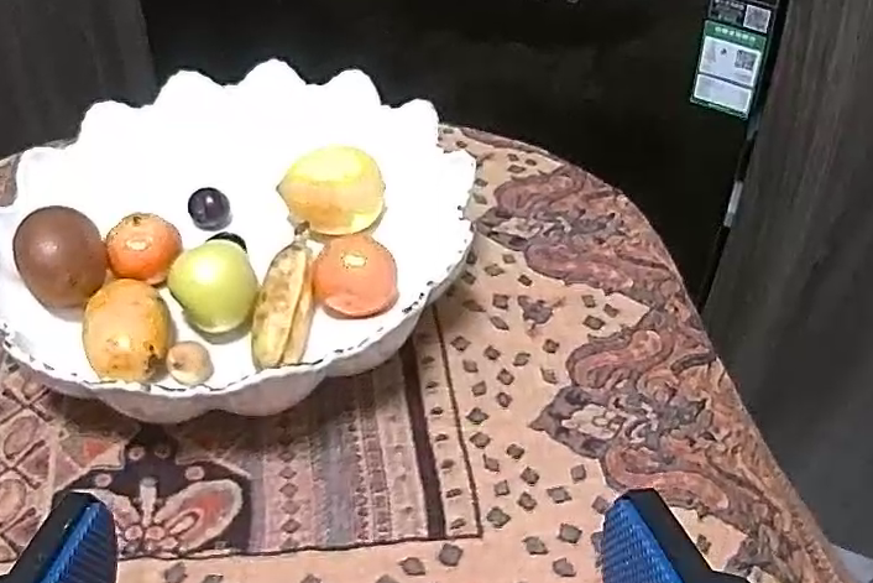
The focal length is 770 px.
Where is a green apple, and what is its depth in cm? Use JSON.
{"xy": [213, 285], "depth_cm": 38.4}
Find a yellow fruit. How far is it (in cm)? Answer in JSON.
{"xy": [334, 187], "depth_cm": 43.4}
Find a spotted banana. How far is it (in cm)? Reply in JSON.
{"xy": [282, 302], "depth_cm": 39.2}
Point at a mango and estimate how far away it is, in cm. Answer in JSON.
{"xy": [126, 326], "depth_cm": 37.4}
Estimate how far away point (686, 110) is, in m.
0.508
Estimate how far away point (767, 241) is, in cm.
53.4
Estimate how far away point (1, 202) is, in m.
0.536
